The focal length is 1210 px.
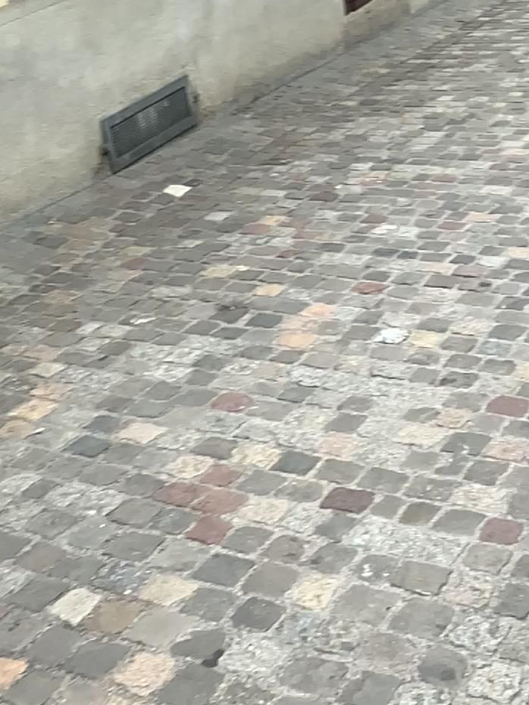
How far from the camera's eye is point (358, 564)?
7.62ft

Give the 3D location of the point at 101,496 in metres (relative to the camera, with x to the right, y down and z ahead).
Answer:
(-0.35, 0.31, 2.66)

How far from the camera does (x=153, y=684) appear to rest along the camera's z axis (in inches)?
82.1

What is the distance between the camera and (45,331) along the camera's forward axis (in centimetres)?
351

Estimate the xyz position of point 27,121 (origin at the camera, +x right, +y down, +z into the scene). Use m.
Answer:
(-0.87, -0.86, 4.53)

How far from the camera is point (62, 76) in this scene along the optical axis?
4.64 meters

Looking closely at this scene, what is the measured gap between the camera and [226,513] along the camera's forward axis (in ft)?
8.35

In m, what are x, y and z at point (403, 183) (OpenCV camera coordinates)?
(0.52, -0.63, 4.47)

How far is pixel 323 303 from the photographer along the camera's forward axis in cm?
350

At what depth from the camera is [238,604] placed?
7.41 ft

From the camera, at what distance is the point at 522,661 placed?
2011mm

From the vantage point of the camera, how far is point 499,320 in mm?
3259
